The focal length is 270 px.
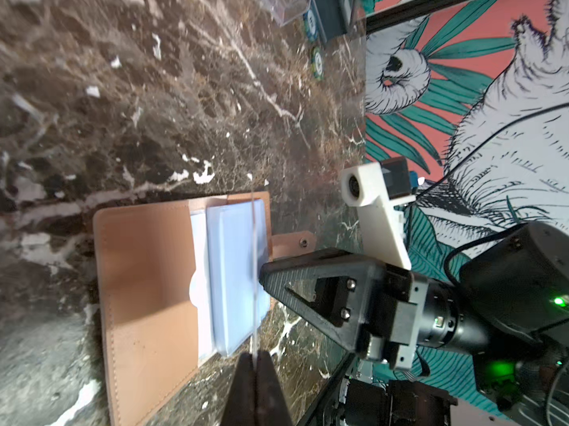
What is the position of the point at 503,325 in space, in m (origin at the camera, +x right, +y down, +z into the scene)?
(0.151, 0.074, 0.209)

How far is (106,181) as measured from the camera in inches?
4.80

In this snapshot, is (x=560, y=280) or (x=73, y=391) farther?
(x=560, y=280)

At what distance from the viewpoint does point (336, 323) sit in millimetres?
208

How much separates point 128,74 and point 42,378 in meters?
0.14

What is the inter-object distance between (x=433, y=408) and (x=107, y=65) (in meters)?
0.49

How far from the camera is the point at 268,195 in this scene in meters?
0.25

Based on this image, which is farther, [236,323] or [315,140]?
[315,140]

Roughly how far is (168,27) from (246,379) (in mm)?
179

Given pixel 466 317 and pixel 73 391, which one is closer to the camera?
pixel 73 391

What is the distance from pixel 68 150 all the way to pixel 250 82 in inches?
6.53

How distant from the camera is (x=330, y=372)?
1.408 feet

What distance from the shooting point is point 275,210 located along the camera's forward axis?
10.82 inches

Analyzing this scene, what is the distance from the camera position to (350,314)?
20.7 cm

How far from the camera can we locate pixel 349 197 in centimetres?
24.8

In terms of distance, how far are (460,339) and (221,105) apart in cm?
25.5

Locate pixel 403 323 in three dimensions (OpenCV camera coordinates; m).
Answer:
(0.079, 0.070, 0.194)

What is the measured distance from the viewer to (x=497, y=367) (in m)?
0.24

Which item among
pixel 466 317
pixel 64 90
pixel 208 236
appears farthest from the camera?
pixel 466 317

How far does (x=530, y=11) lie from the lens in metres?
0.63

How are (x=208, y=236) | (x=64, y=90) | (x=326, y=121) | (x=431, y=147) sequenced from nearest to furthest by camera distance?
(x=64, y=90) → (x=208, y=236) → (x=326, y=121) → (x=431, y=147)

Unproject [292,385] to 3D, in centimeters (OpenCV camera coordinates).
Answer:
(0.7, 18.3, 30.9)

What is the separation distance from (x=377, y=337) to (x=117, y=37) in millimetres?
235
